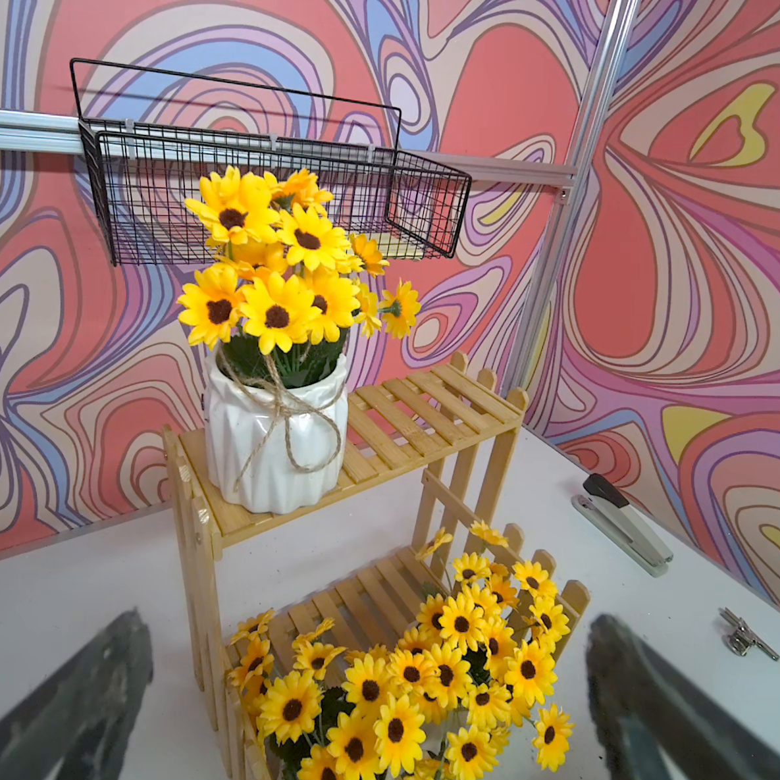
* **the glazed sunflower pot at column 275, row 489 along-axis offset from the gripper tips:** 6 in
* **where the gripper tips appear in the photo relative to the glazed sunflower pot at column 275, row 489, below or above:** below
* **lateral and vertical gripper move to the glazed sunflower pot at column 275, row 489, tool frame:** 2 in left; 3 in down
